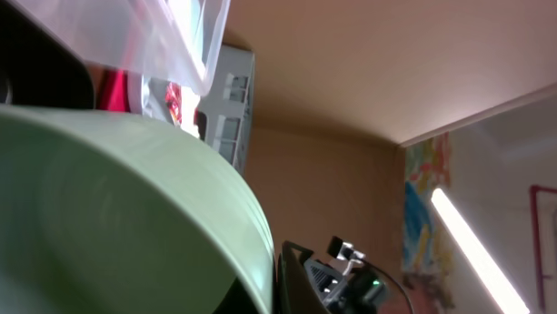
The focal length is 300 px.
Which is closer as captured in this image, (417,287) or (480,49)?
(480,49)

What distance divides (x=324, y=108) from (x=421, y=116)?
11.08 inches

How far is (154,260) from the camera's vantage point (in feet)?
0.381

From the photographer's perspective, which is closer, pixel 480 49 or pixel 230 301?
pixel 230 301

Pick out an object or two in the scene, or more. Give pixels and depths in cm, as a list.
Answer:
- bowl (111, 217): 11.0 cm

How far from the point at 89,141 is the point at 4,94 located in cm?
14.7

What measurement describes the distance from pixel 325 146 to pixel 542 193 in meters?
1.989

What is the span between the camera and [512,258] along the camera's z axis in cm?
227.8

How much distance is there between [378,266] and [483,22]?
2.938 feet

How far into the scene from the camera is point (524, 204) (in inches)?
87.33

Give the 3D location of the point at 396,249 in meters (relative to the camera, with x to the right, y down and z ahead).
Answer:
(0.457, 0.359, 1.143)

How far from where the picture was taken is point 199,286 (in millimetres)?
116

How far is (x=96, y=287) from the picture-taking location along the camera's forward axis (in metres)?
0.118

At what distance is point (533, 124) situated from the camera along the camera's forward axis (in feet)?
7.240

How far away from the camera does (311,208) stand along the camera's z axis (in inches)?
43.56

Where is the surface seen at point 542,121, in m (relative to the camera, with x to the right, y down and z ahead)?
(1.936, -0.259, 2.157)

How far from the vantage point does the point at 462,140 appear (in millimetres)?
2642

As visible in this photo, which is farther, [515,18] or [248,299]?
[515,18]
